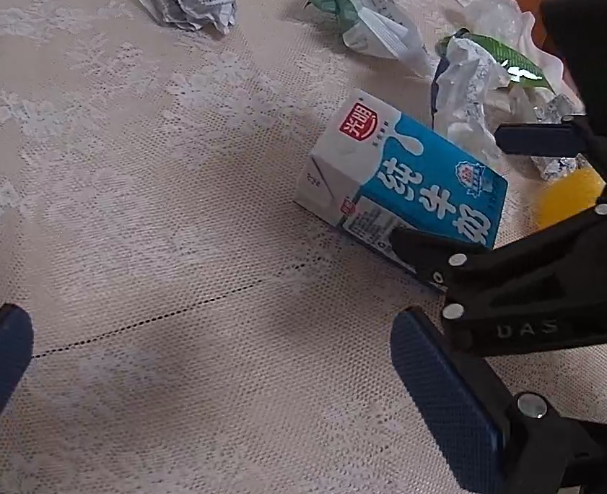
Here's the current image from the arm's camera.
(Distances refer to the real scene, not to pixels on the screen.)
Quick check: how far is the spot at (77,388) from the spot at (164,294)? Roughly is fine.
about 6 centimetres
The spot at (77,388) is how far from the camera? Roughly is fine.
about 17 centimetres
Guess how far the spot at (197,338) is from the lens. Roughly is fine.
about 20 centimetres
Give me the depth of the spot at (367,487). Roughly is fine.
about 19 centimetres
